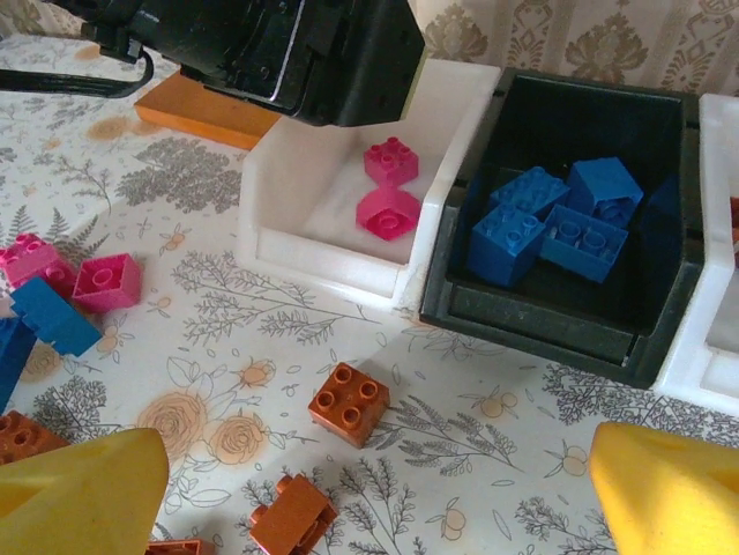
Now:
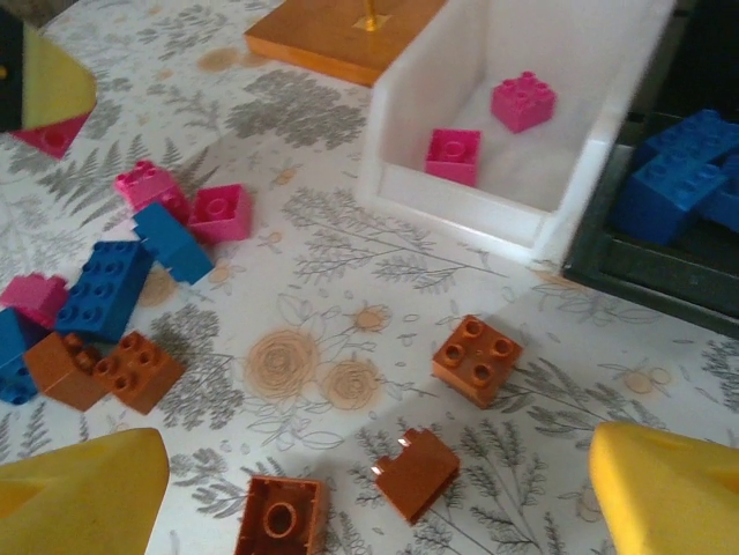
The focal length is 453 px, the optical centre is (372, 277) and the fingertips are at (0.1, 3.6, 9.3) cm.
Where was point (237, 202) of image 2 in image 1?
[122, 272]
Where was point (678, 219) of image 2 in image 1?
[511, 263]
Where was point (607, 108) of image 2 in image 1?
[439, 175]
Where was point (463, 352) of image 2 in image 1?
[334, 398]
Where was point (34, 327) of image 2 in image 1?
out of view
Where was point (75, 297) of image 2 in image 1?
out of view
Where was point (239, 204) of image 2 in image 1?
[125, 273]
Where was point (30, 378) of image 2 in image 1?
out of view
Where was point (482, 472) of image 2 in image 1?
[359, 508]
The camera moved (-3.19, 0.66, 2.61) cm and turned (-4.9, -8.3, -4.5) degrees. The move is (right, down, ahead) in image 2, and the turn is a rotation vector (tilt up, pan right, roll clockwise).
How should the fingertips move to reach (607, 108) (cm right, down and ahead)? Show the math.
In image 1: (439, 175)
Lens distortion: small
Corrected for the turn = (439, 175) rotated by (4.9, 8.3, 4.5) degrees = (520, 138)
Parallax in x = 520 - 607 = -87 px
Pixels from centre = 520 - 372 = 148 px
Depth = (focal length * move right - pixels from centre * move ahead) / parallax = (453 * (-3.19) - 148 * 2.61) / (-87) = (-1445.07 - 386.28) / (-87) = -1831.35 / (-87) = 21.1 cm
Right of the camera ~ 11.1 cm
Down from the camera ~ -8.0 cm
Offset = (right, down, depth) - fingertips = (11.1, -8.0, 21.1) - (0.1, 3.6, 9.3) = (11.0, -11.6, 11.8) cm
Between the fingers? no
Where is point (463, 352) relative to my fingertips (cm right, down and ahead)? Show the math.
In image 1: (334, 398)
Lens distortion: small
Corrected for the turn = (334, 398) rotated by (4.9, 8.3, 4.5) degrees = (392, 356)
Parallax in x = 392 - 463 = -71 px
Pixels from centre = 392 - 372 = 20 px
Depth = (focal length * move right - pixels from centre * move ahead) / parallax = (453 * (-3.19) - 20 * 2.61) / (-71) = (-1445.07 - 52.2) / (-71) = -1497.27 / (-71) = 21.1 cm
Right of the camera = (x - centre x) * depth / focal length = (463 - 372) * 21.1 / 453 = 4.2 cm
Down from the camera = (y - centre y) * depth / focal length = (352 - 277) * 21.1 / 453 = 3.5 cm
Offset = (right, down, depth) - fingertips = (4.2, 3.5, 21.1) - (0.1, 3.6, 9.3) = (4.1, -0.1, 11.8) cm
Between the fingers? no
